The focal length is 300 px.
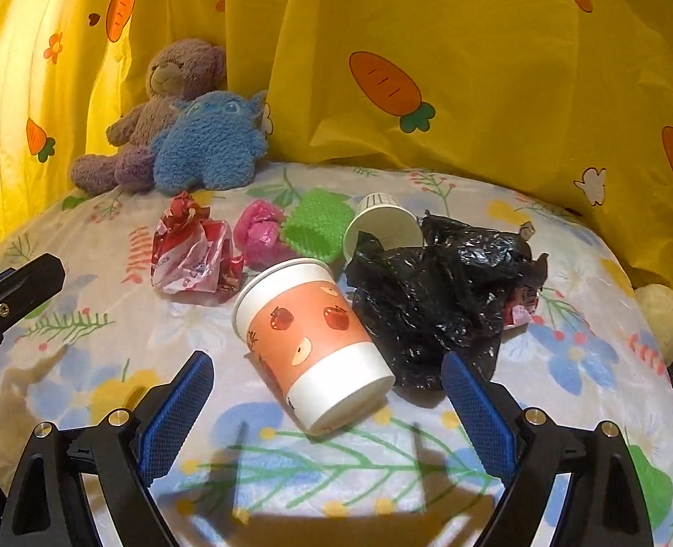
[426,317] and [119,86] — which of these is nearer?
[426,317]

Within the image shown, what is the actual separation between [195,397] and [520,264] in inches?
7.71

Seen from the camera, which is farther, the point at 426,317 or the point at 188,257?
the point at 188,257

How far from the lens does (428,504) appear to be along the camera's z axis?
0.393 feet

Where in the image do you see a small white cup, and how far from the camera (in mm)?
(379, 226), 246 mm

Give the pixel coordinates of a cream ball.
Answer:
(660, 305)

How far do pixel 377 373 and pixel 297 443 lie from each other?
63 millimetres

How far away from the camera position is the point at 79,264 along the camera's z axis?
273 millimetres

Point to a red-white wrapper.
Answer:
(194, 251)

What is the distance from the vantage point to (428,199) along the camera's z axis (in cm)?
38.5

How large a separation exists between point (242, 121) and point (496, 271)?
431mm

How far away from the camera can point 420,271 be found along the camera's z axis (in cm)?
17.9

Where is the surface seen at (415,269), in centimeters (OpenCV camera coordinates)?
(4.7, -0.3, 17.9)

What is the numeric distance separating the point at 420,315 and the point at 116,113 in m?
0.787

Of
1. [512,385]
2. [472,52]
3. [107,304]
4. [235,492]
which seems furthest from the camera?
[472,52]

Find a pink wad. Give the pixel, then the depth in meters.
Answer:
(258, 231), 0.257 meters

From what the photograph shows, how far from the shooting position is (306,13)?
0.959 ft

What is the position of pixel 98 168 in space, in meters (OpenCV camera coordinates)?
(-0.439, -0.198, 0.414)

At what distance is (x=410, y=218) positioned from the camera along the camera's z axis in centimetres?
23.9

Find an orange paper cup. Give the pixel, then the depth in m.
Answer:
[310, 343], 0.139 m

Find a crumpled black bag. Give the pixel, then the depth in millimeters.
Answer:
(441, 291), 174 millimeters

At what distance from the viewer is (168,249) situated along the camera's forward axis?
0.710ft

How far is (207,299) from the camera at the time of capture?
0.242 meters
